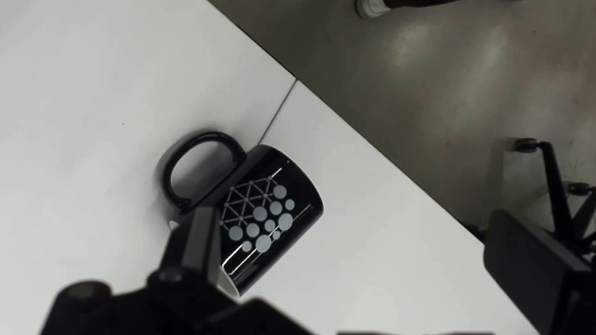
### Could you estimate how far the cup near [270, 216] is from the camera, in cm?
36 centimeters

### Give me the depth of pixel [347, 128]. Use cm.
50 centimeters

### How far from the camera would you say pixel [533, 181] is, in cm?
205 centimeters

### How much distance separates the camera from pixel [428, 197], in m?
0.58 meters

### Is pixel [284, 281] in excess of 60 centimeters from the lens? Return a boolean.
false

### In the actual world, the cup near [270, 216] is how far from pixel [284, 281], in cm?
14 centimeters

